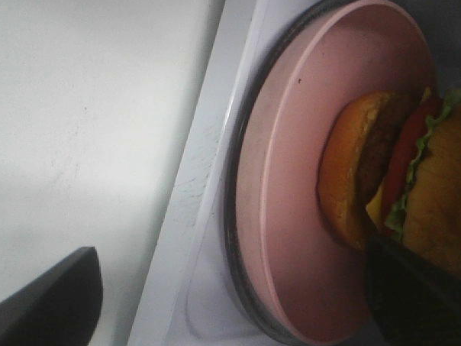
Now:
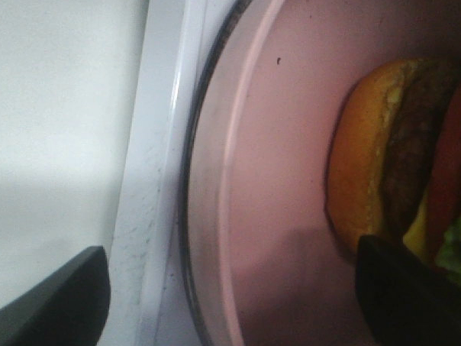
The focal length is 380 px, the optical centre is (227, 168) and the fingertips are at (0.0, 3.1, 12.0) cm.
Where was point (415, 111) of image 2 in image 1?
[384, 126]
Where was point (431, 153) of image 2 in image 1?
[390, 154]
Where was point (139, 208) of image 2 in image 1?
[198, 166]
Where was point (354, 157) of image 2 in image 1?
[341, 152]
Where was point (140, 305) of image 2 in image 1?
[195, 226]
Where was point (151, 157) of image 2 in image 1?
[211, 133]
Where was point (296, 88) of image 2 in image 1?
[308, 100]
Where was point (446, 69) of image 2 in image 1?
[407, 101]
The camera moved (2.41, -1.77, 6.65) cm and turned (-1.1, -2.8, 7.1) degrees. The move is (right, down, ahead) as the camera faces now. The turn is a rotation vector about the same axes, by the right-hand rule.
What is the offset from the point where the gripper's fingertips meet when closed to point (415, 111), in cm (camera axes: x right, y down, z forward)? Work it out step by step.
Same point in image 1: (384, 126)
Lens distortion: small, but there's too little parallax to triangulate reliably
Depth ~ 14.3 cm
Right of the camera = (x - centre x) * depth / focal length = (415 - 227) * 14.3 / 380 = 7.1 cm
Down from the camera = (y - centre y) * depth / focal length = (111 - 168) * 14.3 / 380 = -2.1 cm
From the fingertips = (right, down, depth) - fingertips = (7.1, -2.1, 14.3) - (0.0, 3.1, 12.0) = (7.1, -5.2, 2.3) cm
Between the fingers? no
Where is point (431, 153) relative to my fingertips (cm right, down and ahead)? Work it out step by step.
Same point in image 1: (390, 154)
Lens distortion: small
Corrected for the turn = (390, 154) rotated by (1.1, 2.8, -7.1) degrees = (409, 125)
Parallax in y = 125 - 153 = -28 px
Pixels from centre = 125 - 168 = -43 px
Depth = (focal length * move down - pixels from centre * move ahead) / parallax = (380 * (-1.77) - (-43) * 6.65) / (-28) = (-672.6 - (-285.95)) / (-28) = -386.65 / (-28) = 13.8 cm
Right of the camera = (x - centre x) * depth / focal length = (431 - 227) * 13.8 / 380 = 7.4 cm
Down from the camera = (y - centre y) * depth / focal length = (153 - 168) * 13.8 / 380 = -0.5 cm
From the fingertips = (right, down, depth) - fingertips = (7.4, -0.5, 13.8) - (0.0, 3.1, 12.0) = (7.4, -3.6, 1.8) cm
Between the fingers? no
